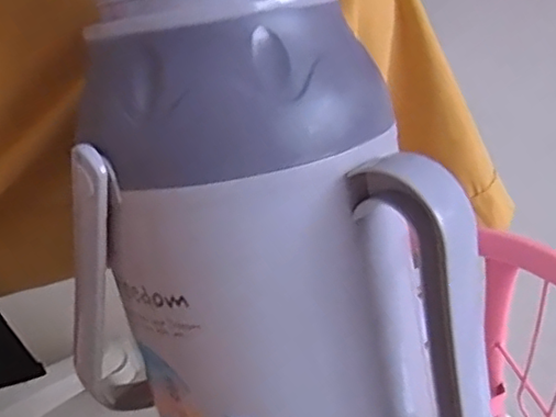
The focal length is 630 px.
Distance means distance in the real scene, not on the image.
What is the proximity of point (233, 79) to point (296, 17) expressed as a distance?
42 millimetres

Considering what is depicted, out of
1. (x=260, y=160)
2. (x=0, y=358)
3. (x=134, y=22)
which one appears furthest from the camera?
(x=0, y=358)

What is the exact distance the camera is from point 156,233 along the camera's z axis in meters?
0.272

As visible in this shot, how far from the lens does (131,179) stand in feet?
0.880

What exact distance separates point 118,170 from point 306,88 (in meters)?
0.083

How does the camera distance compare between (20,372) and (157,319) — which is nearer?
(157,319)

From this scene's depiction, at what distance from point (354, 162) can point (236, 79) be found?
2.31 inches

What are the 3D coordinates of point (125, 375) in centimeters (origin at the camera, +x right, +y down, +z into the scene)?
(-16.7, 18.9, 72.1)

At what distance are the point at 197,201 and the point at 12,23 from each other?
189 millimetres

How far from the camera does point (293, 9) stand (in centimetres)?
27.4

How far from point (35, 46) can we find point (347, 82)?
0.194 metres

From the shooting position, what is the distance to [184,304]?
277mm

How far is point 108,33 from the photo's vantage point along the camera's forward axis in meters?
0.285

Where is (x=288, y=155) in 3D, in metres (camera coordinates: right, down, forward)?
(0.005, -0.021, 0.254)

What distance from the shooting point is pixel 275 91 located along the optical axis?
255 millimetres

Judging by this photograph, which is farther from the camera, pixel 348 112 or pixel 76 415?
pixel 76 415

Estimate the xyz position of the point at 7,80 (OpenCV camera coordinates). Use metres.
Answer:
(-0.144, -0.068, 0.373)

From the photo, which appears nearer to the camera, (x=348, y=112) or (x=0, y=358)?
(x=348, y=112)

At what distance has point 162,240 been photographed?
10.75 inches

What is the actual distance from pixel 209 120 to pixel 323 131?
0.046m

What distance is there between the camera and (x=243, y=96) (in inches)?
9.97

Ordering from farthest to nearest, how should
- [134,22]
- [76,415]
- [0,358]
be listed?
[76,415] → [0,358] → [134,22]

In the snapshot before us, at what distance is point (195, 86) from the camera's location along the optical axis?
0.257 m
